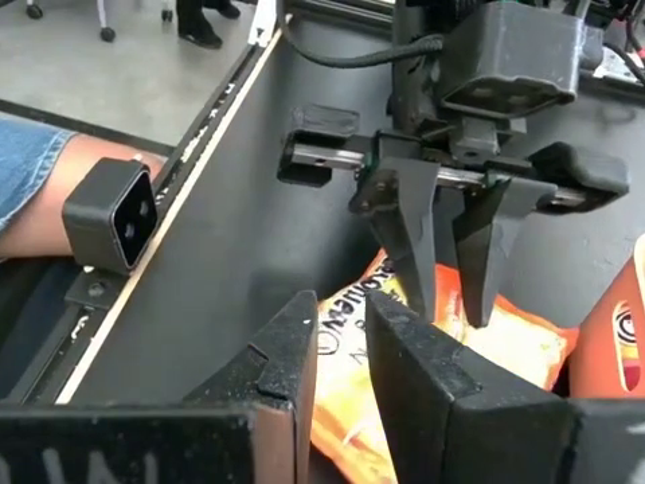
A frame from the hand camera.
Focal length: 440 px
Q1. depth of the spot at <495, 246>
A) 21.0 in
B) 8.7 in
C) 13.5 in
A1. B

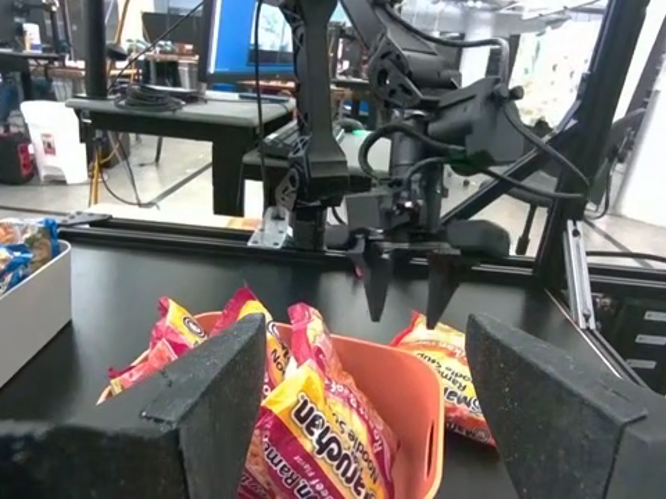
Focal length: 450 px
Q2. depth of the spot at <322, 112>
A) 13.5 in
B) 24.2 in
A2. B

